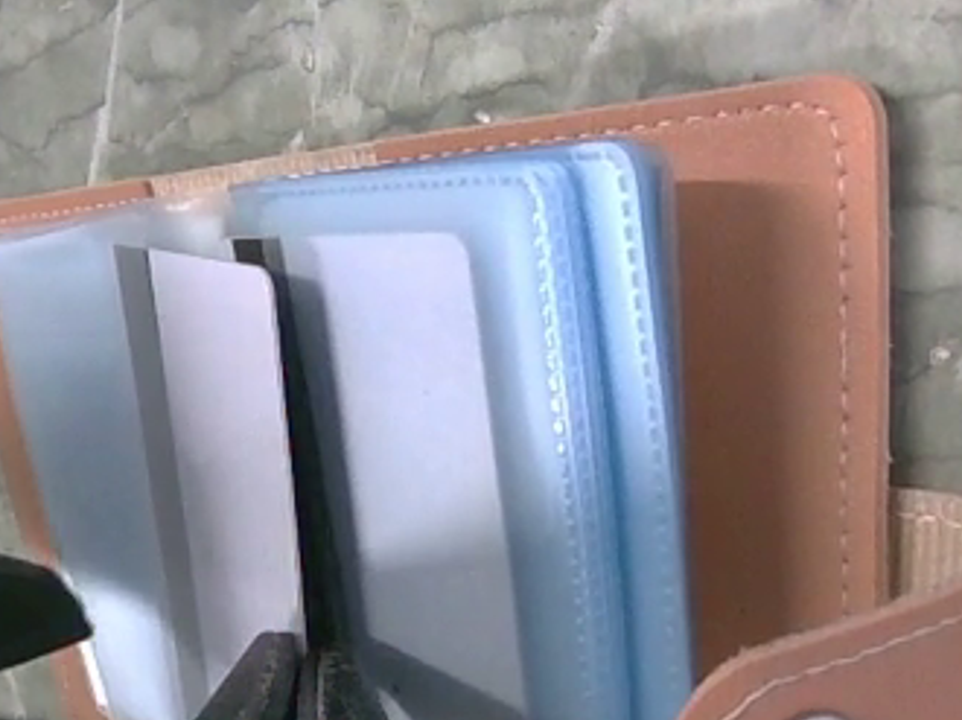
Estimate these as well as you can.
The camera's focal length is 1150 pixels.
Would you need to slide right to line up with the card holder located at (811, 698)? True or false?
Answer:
true
